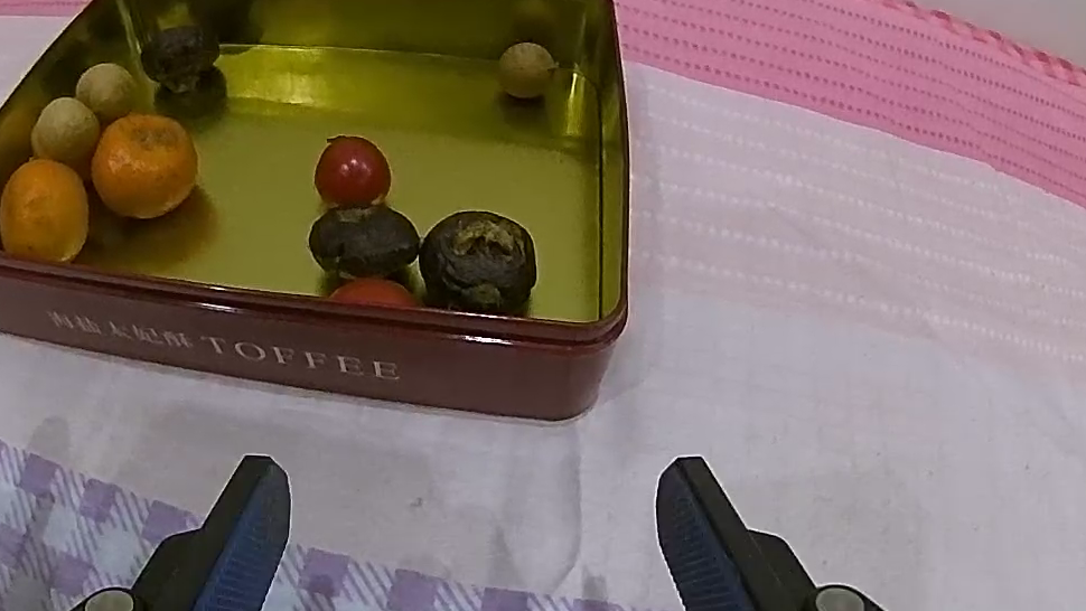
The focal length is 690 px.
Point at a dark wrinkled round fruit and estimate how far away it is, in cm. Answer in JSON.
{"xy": [478, 260], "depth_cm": 21.7}
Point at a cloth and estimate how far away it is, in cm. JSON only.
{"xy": [926, 315], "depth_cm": 24.1}
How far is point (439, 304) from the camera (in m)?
0.221
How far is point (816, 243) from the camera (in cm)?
26.0
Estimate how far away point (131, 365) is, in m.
0.215
